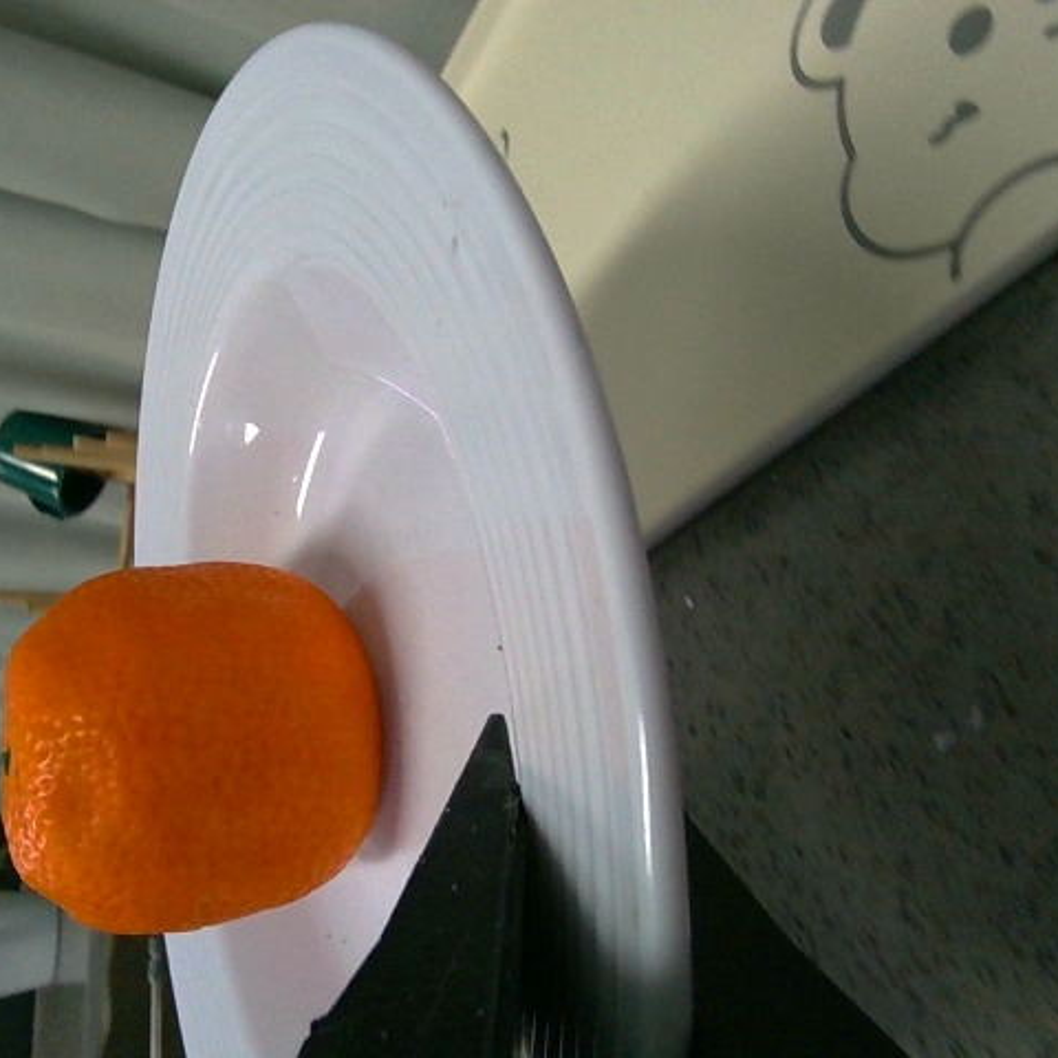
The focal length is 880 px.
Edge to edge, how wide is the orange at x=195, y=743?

About 6.4 cm, judging by the image.

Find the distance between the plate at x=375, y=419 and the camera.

The camera is 16.3 cm from the plate at x=375, y=419.

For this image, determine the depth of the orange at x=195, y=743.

Roughly 14.2 cm.

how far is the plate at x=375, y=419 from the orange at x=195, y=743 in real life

My estimate is 6.5 cm.

